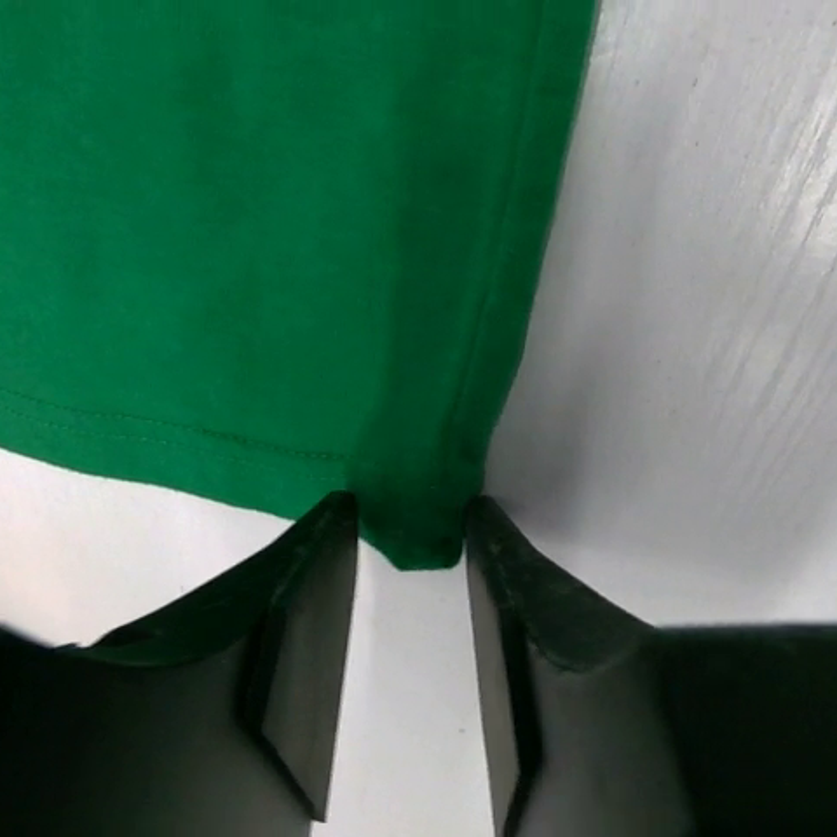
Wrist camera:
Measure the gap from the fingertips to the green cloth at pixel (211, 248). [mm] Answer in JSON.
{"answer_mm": 66}
